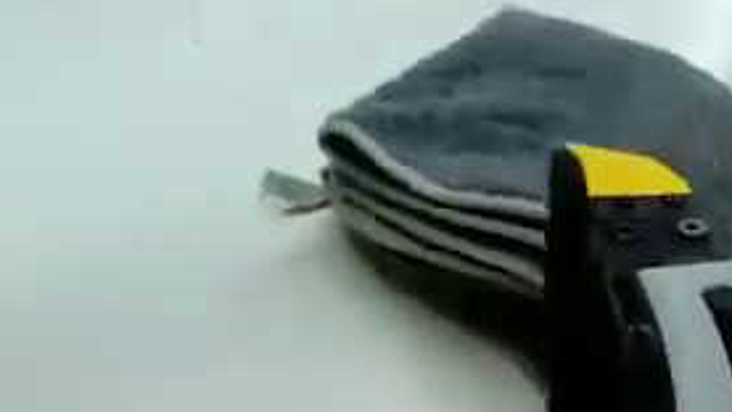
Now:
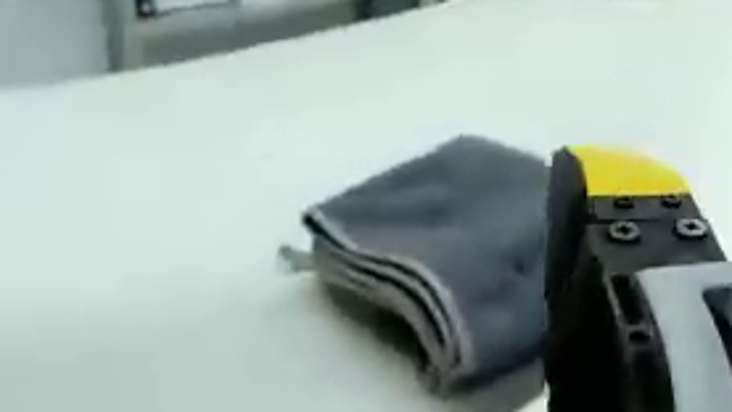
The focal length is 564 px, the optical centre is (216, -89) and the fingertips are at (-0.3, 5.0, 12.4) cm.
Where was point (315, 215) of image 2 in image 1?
[345, 129]
